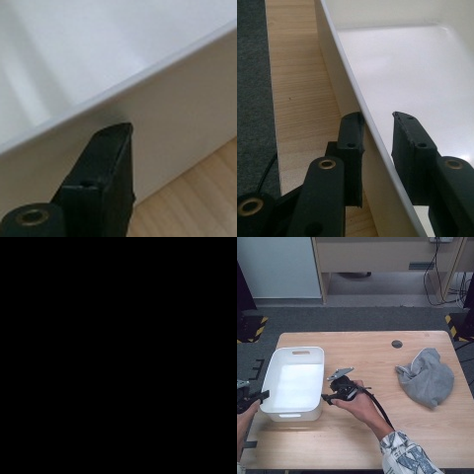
Q1. I'd like the distance from the camera to the spot at pixel [57, 142]. Answer in cm. Number only.
A1. 9.2

Q2. Report the depth value at the spot at pixel [33, 130]. Answer in cm. Number only.
A2. 8.7

Q3. Is the spot at pixel [149, 179] farther from the camera than the spot at pixel [113, 31], or is it the other way around?
A3. spot at pixel [113, 31]

